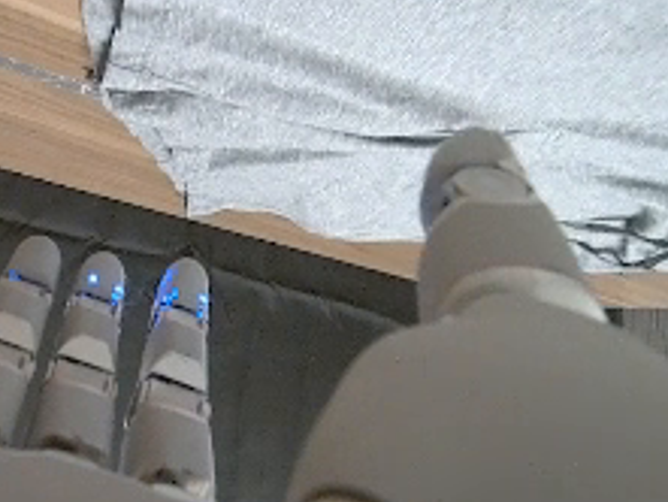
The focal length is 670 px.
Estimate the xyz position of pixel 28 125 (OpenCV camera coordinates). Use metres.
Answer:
(-0.252, -0.099, 0.517)

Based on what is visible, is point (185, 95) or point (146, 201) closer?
point (185, 95)

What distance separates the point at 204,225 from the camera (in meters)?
0.800

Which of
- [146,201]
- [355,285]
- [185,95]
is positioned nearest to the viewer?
[185,95]

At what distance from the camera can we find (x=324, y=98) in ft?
1.280

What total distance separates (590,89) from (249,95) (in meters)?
0.172

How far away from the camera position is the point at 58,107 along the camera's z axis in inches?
18.79

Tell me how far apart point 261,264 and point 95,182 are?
25.7cm

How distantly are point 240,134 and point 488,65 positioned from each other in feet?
0.535

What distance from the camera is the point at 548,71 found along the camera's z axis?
37.8 centimetres

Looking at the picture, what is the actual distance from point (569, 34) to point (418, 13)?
67 mm

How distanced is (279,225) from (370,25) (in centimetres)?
47.4

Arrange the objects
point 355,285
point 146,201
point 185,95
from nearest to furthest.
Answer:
point 185,95, point 146,201, point 355,285

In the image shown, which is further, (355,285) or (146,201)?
(355,285)

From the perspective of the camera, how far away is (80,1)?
331mm

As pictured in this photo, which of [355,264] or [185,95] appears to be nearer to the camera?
[185,95]

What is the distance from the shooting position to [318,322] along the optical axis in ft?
2.994

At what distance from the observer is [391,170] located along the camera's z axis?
52.9 cm

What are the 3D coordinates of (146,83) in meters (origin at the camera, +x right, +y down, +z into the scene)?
(-0.110, -0.092, 0.383)

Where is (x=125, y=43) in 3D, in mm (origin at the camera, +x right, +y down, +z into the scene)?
(-113, -105, 352)

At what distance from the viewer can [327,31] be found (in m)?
0.339

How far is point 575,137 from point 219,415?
49.5 cm

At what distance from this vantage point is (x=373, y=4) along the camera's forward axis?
1.038ft
